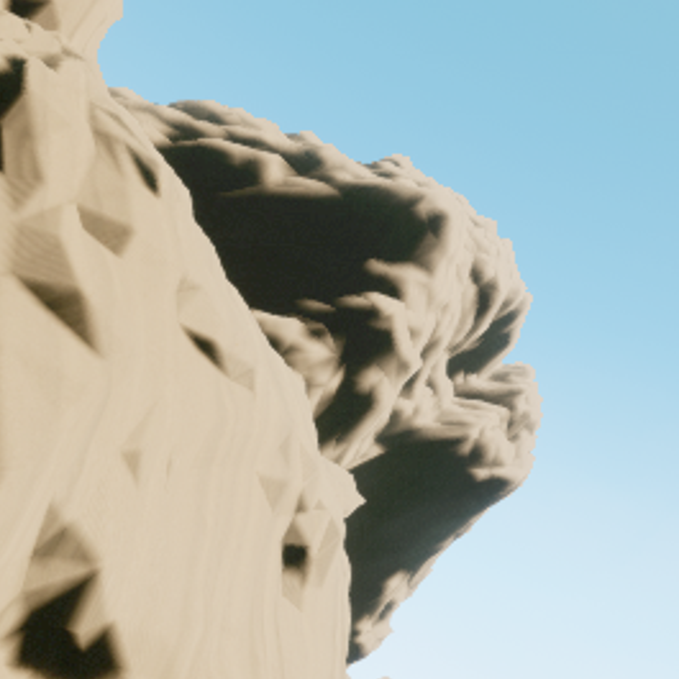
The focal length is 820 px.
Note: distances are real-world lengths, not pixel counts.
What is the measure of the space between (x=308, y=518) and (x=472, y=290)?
26644mm

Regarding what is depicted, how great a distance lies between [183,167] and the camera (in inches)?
1216

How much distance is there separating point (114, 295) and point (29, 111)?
3.71 meters

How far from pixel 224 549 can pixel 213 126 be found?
24.3m

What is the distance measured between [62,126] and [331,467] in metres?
13.9

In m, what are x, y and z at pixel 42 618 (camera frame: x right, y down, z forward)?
(-2.97, 2.86, 8.62)

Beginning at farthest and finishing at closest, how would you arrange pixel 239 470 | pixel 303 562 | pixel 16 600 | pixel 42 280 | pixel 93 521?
pixel 303 562 > pixel 239 470 > pixel 42 280 > pixel 93 521 > pixel 16 600

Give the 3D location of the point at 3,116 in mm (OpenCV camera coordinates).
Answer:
(-4506, -3023, 11819)

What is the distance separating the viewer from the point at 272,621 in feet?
42.6

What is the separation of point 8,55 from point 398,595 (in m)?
39.4

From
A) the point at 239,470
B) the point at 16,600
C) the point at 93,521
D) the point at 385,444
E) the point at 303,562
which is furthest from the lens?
the point at 385,444

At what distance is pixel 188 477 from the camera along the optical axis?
36.3 ft

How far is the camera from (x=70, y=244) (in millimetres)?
10296

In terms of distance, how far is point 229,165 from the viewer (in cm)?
3115

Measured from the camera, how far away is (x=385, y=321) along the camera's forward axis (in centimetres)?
3106

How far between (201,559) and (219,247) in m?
20.3

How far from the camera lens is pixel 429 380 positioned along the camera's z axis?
3992 cm

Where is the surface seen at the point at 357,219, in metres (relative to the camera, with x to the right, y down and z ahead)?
(0.88, -4.67, 32.41)

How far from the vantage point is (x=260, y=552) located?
1281 cm

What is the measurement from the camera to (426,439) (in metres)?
38.1

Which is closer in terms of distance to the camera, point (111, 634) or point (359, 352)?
point (111, 634)

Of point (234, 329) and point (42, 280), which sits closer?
point (42, 280)

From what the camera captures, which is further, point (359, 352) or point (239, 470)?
point (359, 352)
